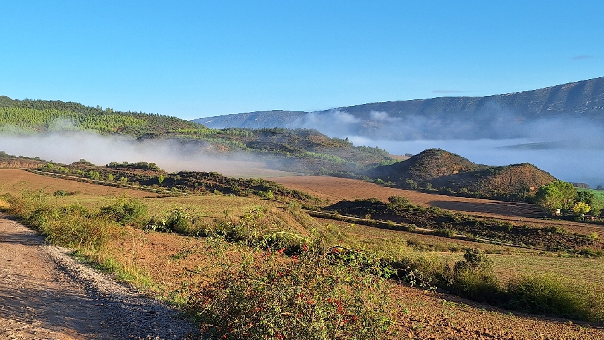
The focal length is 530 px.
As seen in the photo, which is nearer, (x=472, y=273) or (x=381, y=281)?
(x=381, y=281)

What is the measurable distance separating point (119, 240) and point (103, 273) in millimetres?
7404

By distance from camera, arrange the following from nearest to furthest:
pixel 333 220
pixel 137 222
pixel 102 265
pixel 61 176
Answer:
pixel 102 265 < pixel 137 222 < pixel 333 220 < pixel 61 176

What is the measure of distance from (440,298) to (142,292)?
12.9 meters

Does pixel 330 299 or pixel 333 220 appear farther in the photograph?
pixel 333 220

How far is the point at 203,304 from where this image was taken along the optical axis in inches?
310

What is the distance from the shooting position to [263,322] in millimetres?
6311

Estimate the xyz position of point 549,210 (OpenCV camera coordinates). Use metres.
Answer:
(33.26, 5.67, 72.24)

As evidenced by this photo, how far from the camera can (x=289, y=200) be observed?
67250 millimetres

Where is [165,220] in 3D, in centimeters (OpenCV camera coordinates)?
(-718, 270, 2712)

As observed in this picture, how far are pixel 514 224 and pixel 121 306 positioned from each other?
5851 cm

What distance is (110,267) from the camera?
1368 centimetres

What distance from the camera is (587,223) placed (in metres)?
63.6

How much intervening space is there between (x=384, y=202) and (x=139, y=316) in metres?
63.0

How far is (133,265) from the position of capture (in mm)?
14778

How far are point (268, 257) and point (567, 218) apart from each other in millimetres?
69515

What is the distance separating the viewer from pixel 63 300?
993cm

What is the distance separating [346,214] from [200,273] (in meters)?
58.1

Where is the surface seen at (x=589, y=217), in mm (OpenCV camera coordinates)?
(36637, 6236, 68586)

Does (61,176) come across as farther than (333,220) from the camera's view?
Yes

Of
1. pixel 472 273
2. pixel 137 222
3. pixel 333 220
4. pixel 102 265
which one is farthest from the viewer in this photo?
pixel 333 220

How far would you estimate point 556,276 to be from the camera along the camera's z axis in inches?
813

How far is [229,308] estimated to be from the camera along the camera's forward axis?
23.3 ft
